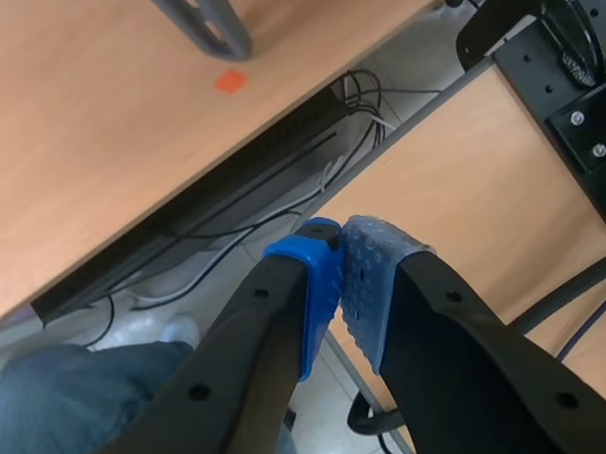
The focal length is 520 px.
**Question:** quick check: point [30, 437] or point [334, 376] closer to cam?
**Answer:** Point [30, 437], I think.

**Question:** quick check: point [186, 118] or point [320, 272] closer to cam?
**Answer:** Point [320, 272], I think.

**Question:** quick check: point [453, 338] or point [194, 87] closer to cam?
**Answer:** Point [453, 338], I think.

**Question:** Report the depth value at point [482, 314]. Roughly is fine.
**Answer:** 87 mm.

